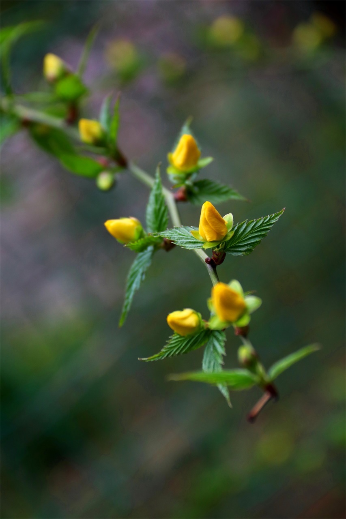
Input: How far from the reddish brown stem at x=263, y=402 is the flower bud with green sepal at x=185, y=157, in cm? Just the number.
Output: 9.4
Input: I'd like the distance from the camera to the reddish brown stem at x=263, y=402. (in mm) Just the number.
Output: 190
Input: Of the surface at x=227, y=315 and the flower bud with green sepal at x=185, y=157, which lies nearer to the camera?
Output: surface at x=227, y=315
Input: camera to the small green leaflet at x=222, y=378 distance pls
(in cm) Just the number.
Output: 17.2
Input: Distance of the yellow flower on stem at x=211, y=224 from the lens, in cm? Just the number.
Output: 17.8
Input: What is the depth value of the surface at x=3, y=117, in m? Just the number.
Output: 0.294
